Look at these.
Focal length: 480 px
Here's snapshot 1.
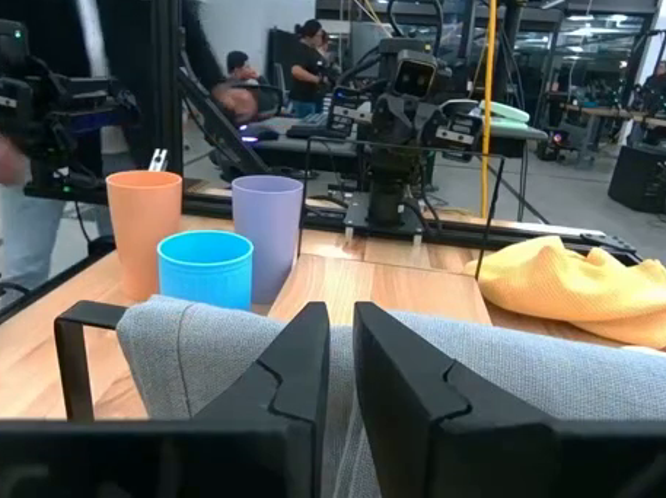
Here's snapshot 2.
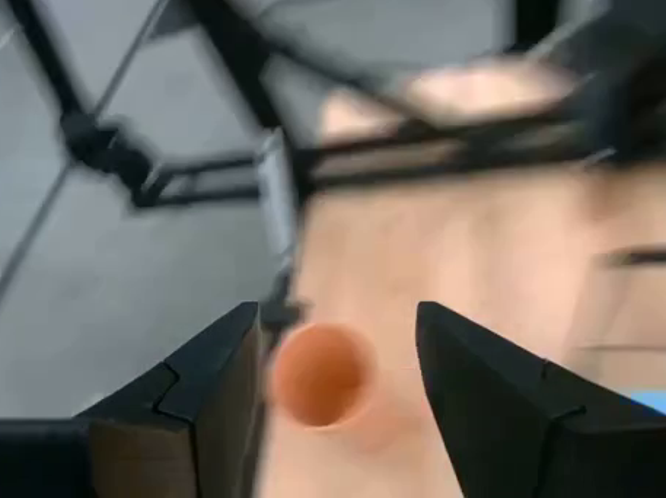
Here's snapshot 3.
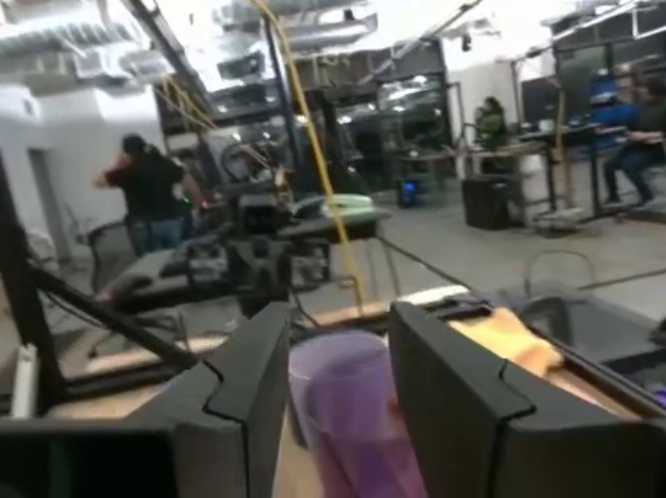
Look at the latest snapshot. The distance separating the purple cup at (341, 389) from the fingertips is 7 in.
